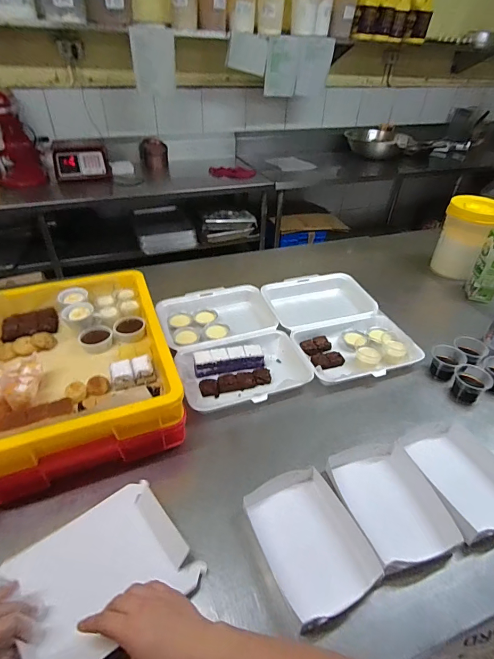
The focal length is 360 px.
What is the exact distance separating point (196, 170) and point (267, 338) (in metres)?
1.962

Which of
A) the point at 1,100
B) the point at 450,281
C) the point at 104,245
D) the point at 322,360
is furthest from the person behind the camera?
the point at 104,245

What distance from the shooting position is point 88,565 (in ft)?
1.669

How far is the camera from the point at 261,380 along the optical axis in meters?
0.794

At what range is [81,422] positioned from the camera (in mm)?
549

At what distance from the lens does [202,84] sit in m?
2.110

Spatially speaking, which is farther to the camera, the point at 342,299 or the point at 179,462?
the point at 342,299

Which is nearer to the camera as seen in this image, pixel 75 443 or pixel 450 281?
pixel 75 443

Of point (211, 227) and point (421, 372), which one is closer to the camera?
point (421, 372)

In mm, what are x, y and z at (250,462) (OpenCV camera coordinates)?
(6, 245, 661)

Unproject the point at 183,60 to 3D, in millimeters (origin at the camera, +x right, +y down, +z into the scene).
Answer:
(-349, -1475, 1974)

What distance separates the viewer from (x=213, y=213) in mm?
2201

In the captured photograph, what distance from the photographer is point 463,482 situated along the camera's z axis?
0.602 metres

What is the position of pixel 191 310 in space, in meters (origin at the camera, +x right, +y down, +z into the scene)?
(-0.148, -0.051, 0.966)

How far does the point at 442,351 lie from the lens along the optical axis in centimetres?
84.1

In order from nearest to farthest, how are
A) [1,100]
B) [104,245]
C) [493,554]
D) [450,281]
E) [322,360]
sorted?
[493,554], [322,360], [450,281], [1,100], [104,245]

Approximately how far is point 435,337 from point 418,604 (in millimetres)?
683

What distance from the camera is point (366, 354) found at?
844 mm

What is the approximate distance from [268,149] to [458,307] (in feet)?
6.726

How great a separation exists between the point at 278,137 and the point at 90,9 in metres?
1.312

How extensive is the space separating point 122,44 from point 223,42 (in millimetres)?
577

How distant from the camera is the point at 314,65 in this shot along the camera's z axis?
217.2cm

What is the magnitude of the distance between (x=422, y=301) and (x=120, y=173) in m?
1.847
